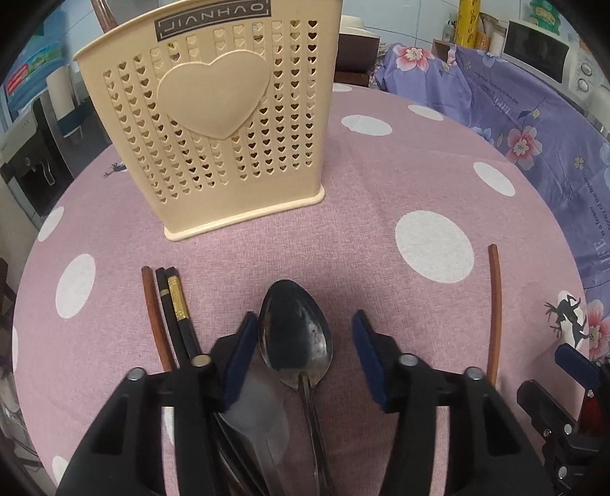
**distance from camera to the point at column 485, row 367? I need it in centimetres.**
10.5

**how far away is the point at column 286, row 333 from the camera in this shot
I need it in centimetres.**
11.0

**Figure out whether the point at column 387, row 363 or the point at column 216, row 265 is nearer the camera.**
point at column 387, row 363

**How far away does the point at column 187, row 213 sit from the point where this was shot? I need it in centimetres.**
15.0

